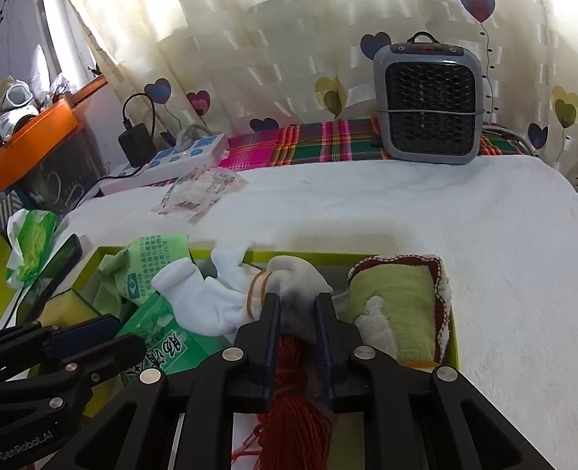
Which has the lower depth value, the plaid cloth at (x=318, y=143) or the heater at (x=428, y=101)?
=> The heater sits closer.
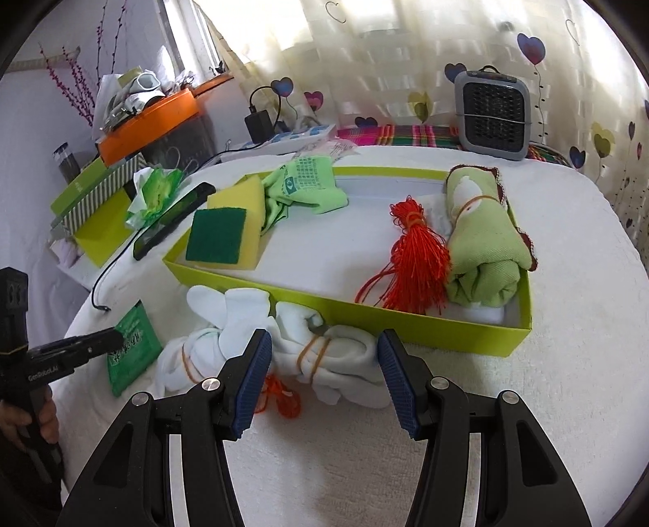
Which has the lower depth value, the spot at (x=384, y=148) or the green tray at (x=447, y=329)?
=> The green tray at (x=447, y=329) sits closer.
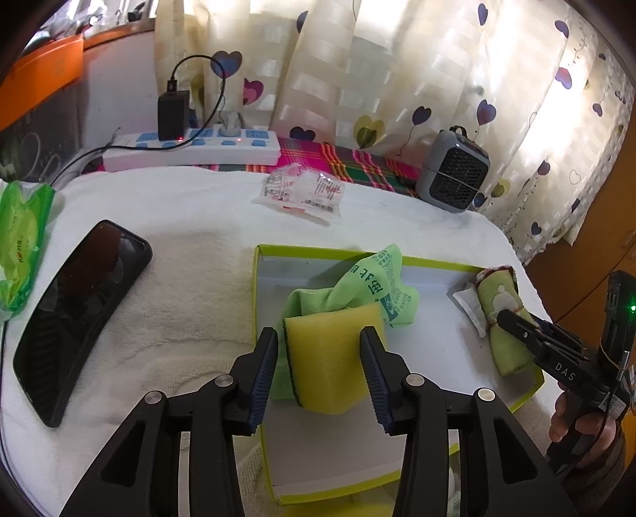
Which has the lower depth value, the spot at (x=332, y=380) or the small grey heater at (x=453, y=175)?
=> The spot at (x=332, y=380) sits closer.
